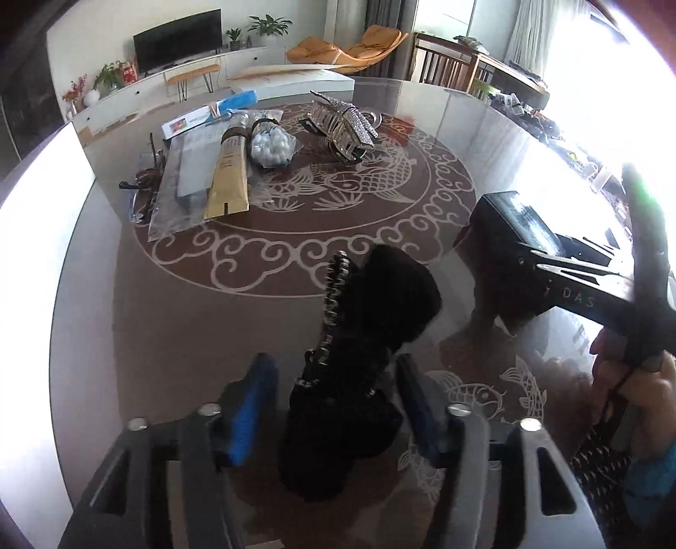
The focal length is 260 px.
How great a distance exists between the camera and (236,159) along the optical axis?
193 mm

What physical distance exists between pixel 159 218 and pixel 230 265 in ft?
0.30

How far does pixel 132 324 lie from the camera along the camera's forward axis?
0.449ft

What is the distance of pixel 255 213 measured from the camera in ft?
0.64

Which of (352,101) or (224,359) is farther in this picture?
(352,101)

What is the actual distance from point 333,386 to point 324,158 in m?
0.23

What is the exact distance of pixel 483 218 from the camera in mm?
185

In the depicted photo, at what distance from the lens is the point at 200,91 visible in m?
1.79

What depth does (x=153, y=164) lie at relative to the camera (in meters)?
0.24

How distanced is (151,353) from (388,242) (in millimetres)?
184

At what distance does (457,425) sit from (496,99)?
1.18 metres

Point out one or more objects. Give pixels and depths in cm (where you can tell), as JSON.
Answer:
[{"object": "gold tube", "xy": [230, 178], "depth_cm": 18.5}, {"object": "black fuzzy hair clip", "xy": [372, 321], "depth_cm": 10.3}, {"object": "rhinestone hair clip", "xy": [344, 125], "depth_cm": 21.5}, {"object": "glass table", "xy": [127, 321]}]

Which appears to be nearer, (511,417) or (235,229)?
(511,417)

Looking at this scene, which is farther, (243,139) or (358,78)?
(358,78)

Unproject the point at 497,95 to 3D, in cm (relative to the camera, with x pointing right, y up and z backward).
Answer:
(67.4, 77.9, -66.2)

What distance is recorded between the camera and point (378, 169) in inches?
9.47

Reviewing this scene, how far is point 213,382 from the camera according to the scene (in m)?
0.13

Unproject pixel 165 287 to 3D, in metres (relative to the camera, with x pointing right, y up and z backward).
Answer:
(-0.119, -0.001, -0.154)
